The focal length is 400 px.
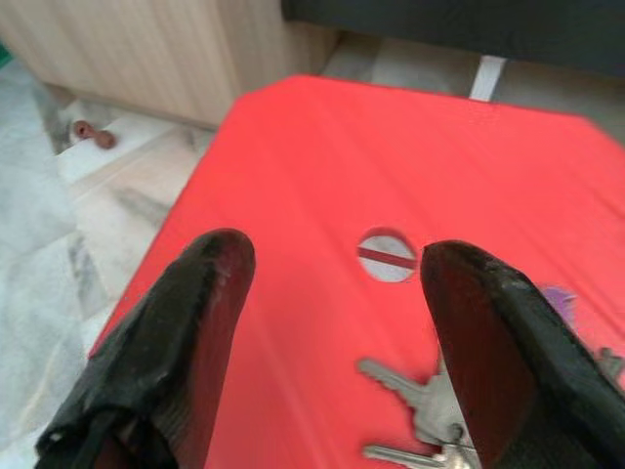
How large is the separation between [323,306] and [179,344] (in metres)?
0.14

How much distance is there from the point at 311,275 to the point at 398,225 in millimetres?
55

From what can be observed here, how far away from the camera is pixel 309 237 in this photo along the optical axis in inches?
8.35

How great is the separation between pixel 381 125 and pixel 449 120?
42 millimetres

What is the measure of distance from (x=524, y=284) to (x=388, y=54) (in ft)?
3.20

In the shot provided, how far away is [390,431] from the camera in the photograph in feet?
0.52

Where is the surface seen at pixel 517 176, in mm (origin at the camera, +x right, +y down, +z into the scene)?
(116, -30, 219)

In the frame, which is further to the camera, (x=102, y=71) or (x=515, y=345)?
(x=102, y=71)

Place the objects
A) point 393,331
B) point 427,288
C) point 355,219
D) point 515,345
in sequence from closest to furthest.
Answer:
point 515,345 → point 427,288 → point 393,331 → point 355,219

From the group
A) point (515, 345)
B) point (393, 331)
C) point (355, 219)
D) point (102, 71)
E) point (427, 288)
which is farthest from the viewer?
point (102, 71)

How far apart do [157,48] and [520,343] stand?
0.71 metres

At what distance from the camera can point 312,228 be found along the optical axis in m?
0.21

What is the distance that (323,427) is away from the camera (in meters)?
0.16

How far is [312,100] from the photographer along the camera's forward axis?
10.47 inches

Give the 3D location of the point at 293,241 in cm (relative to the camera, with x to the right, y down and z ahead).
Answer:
(-0.9, 0.7, 21.2)

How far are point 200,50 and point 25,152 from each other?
585mm

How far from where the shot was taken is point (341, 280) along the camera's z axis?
0.20 meters

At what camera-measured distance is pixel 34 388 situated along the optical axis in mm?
633

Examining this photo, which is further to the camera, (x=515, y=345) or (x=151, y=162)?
(x=151, y=162)

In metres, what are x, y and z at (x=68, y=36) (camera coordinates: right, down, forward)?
(-0.436, -0.348, 0.708)

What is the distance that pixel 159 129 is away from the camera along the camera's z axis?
893 mm

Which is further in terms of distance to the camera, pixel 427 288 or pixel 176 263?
pixel 427 288

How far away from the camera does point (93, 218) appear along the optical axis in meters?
0.79
